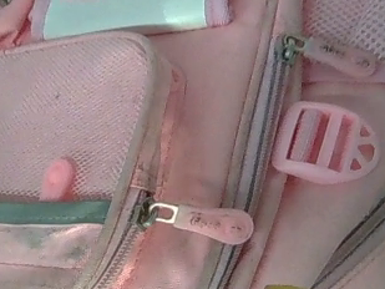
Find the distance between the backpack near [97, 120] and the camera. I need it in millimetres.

around 211 millimetres

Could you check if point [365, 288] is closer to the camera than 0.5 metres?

yes

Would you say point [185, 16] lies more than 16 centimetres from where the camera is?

yes

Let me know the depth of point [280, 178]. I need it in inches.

around 8.3 inches

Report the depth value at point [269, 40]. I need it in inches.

around 9.0 inches

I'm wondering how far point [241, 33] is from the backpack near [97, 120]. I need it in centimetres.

around 7.8 centimetres

